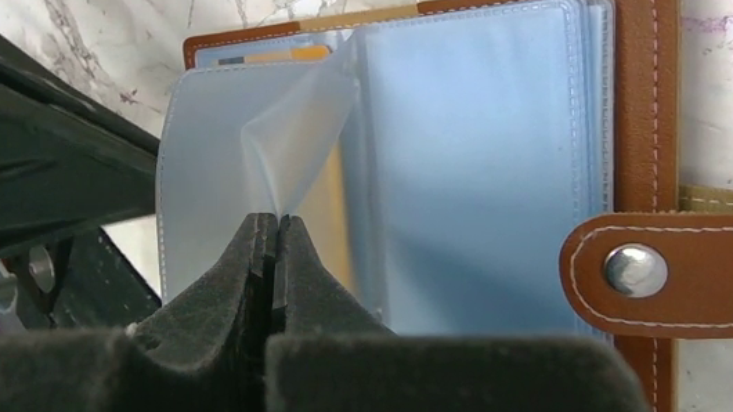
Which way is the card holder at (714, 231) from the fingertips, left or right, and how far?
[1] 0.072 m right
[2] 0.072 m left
1
